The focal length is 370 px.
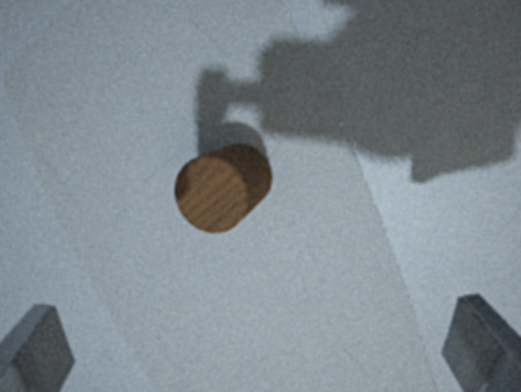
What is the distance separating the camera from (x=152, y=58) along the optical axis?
21.1cm

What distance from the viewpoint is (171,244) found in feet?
0.79

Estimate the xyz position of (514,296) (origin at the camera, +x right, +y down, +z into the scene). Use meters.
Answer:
(0.158, 0.059, 0.185)

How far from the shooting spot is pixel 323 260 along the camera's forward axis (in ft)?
0.70

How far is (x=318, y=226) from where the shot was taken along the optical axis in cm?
20.9

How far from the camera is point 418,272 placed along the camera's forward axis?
0.20 metres

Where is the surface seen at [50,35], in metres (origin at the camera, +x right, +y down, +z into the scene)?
(-0.156, -0.122, 0.228)

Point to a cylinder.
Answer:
(222, 186)

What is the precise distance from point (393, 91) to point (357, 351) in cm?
16.2

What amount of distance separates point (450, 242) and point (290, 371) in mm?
141

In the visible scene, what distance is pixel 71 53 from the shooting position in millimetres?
226

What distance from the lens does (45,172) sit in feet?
0.85

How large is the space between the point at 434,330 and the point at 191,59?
22.2 cm

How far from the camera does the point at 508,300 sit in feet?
0.61
